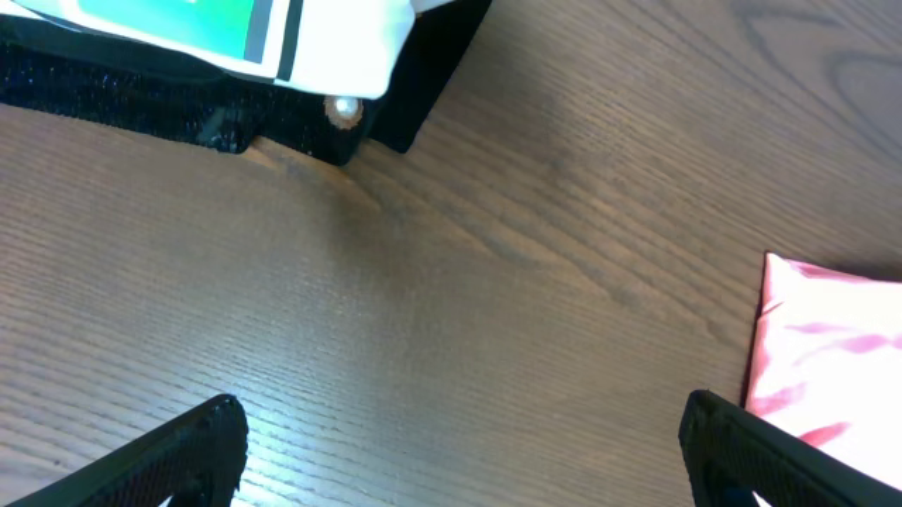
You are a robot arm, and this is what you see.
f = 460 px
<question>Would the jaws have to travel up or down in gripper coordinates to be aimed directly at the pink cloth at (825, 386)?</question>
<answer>The gripper should go down.</answer>
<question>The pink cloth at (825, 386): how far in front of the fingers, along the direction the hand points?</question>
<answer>About 18.9 cm along the axis.</answer>
